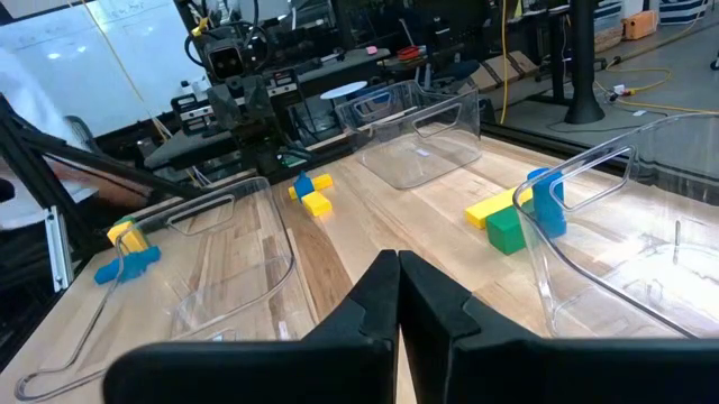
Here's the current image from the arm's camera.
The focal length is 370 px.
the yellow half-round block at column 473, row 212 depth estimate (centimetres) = 41
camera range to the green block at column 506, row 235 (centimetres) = 34
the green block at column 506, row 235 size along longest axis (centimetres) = 4
